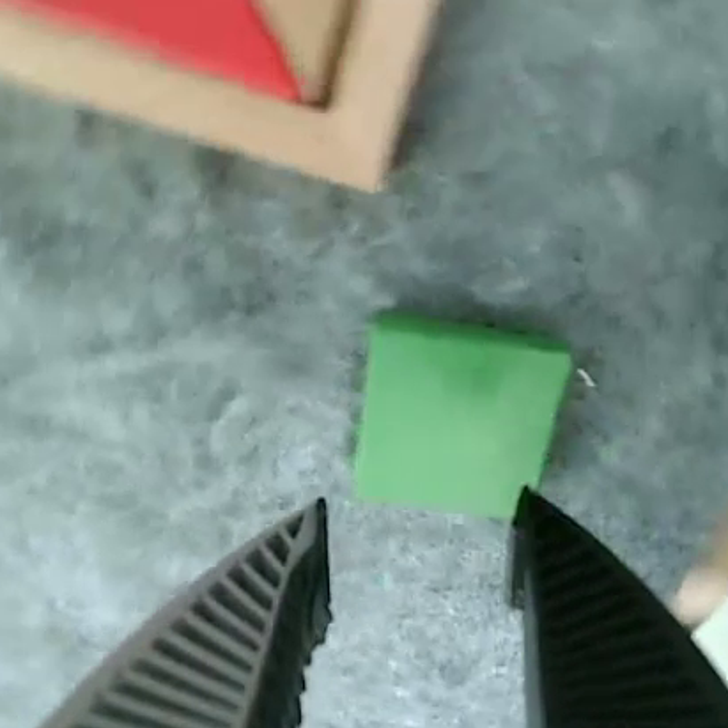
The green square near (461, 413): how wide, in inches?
1.4 inches.

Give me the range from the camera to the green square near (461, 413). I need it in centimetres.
14.9 centimetres.

